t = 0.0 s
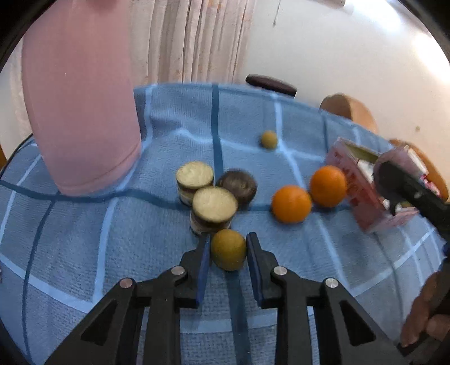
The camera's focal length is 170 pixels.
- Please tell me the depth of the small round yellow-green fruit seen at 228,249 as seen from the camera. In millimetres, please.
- 108 mm
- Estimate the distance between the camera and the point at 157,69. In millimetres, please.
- 867 mm
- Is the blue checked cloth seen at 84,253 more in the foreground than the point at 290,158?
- Yes
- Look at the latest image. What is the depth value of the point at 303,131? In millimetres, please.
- 265 mm
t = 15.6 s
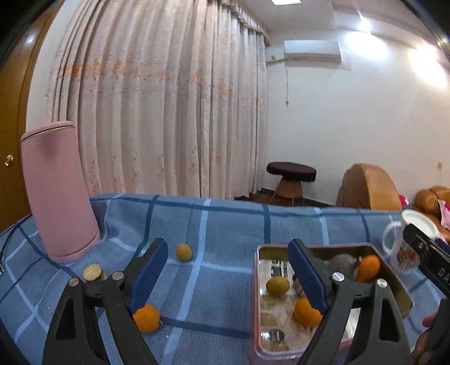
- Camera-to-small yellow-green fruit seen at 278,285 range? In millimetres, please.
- 181 mm
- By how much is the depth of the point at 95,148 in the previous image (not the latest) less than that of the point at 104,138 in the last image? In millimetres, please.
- 648 mm
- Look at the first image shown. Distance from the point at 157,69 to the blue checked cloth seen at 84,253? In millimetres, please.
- 1214 mm
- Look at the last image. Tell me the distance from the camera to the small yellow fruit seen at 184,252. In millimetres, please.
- 244 mm
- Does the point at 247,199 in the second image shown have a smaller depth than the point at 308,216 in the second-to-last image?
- No
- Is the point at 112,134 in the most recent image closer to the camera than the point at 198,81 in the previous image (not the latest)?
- Yes
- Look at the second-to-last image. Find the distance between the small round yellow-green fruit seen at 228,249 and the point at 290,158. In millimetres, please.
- 177 mm
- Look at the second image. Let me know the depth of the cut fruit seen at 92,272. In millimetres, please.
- 158 mm
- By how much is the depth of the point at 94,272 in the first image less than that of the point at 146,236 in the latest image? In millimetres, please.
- 187 mm
